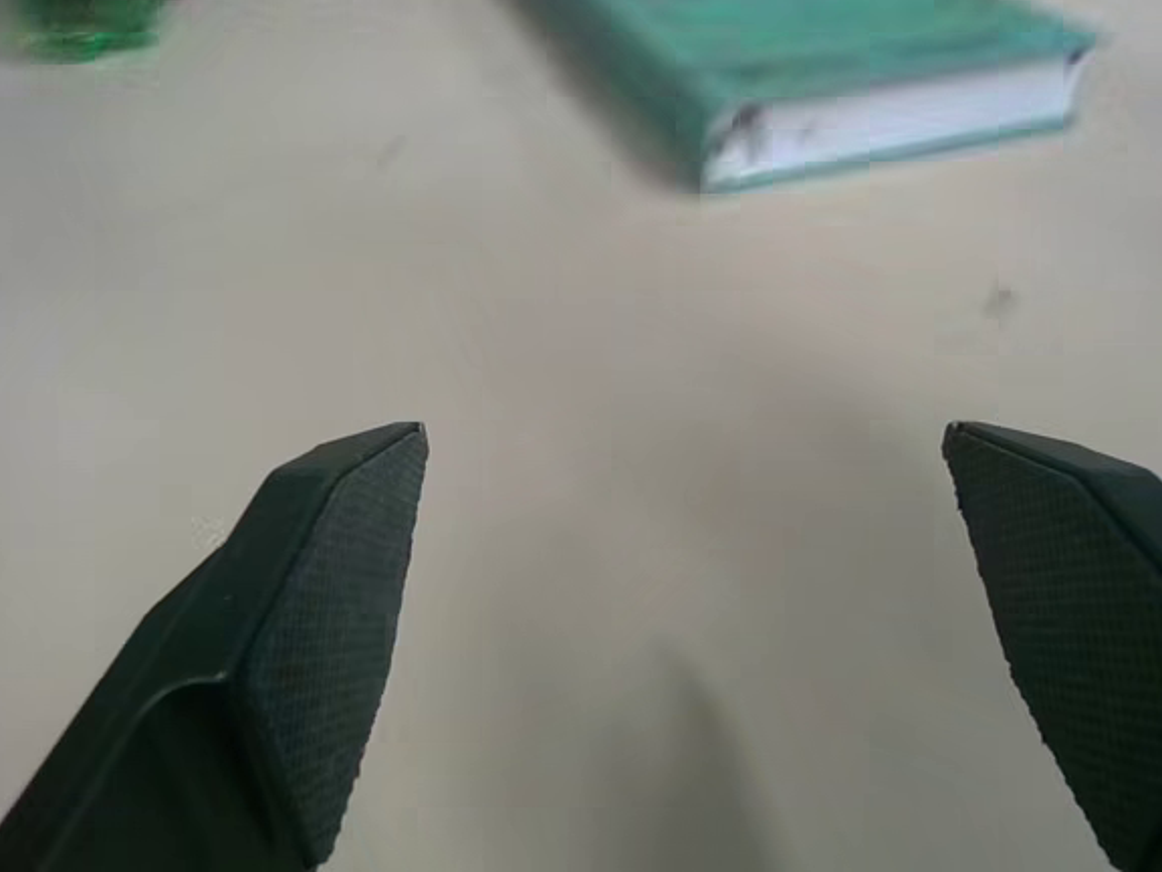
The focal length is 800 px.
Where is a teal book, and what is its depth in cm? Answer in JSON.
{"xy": [787, 43], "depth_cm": 27.9}
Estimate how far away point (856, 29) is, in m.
0.291
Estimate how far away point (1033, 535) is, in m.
0.081
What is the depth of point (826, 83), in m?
0.253
